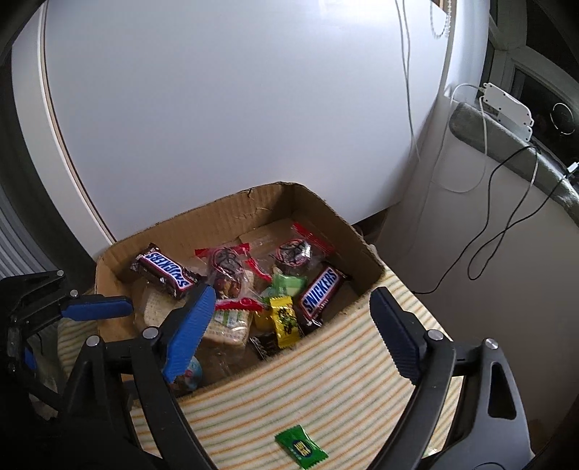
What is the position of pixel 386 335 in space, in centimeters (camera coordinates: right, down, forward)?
(4.4, 4.9, 8.7)

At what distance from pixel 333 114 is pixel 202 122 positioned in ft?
0.57

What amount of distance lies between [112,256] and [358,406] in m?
0.29

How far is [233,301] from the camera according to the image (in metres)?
0.17

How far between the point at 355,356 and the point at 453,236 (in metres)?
0.43

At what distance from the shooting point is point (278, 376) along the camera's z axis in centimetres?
17.2

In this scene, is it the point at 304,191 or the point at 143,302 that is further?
the point at 304,191

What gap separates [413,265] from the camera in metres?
0.58

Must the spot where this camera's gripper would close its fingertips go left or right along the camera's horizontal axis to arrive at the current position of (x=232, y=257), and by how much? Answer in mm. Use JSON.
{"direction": "left", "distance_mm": 50}

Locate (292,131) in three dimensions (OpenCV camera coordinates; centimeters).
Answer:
(0.3, -12.0, 26.0)

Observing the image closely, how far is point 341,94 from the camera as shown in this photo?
25.3 centimetres

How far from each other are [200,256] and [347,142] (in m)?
0.26

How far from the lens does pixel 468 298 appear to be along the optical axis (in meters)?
0.41

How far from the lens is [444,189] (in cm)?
42.9

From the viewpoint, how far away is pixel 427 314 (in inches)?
8.38

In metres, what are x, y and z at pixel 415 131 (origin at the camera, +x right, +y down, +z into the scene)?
(0.266, -0.206, 0.388)

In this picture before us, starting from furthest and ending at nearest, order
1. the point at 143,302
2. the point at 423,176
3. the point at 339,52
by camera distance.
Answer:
the point at 423,176
the point at 339,52
the point at 143,302

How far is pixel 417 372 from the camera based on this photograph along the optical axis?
5.5 centimetres

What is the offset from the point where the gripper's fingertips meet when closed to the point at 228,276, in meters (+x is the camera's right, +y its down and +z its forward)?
(-0.051, 0.003, 0.044)

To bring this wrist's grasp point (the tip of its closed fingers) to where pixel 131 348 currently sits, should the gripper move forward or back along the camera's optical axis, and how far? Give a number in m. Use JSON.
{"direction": "back", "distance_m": 0.074}

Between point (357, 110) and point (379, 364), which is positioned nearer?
point (379, 364)

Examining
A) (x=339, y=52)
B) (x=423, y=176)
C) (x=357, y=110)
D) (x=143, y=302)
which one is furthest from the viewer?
(x=423, y=176)

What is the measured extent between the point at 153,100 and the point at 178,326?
19.1cm

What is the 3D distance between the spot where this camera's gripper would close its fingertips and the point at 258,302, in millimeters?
54

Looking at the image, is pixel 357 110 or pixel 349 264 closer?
pixel 349 264

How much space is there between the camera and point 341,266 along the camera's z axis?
24.3 centimetres

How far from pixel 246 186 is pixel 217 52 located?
169 millimetres
